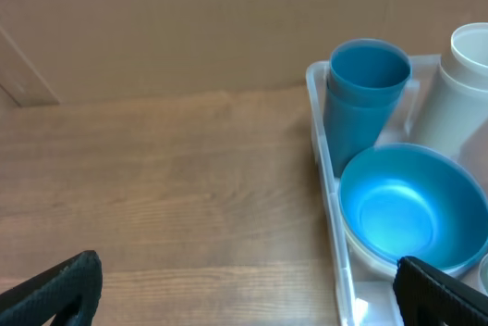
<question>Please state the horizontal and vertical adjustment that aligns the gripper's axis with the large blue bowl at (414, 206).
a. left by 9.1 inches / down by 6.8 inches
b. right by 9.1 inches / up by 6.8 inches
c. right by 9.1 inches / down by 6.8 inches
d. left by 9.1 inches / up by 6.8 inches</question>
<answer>c. right by 9.1 inches / down by 6.8 inches</answer>
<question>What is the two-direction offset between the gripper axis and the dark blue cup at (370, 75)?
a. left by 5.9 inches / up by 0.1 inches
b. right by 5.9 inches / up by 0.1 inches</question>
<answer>b. right by 5.9 inches / up by 0.1 inches</answer>
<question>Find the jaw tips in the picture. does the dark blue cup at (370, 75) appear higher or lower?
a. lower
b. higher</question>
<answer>b. higher</answer>
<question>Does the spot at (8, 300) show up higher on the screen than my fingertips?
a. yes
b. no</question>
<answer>b. no</answer>
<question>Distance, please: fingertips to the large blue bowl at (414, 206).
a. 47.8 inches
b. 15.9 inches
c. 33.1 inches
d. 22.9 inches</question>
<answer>b. 15.9 inches</answer>
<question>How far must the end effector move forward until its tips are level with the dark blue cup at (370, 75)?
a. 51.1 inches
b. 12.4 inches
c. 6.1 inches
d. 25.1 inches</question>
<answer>b. 12.4 inches</answer>
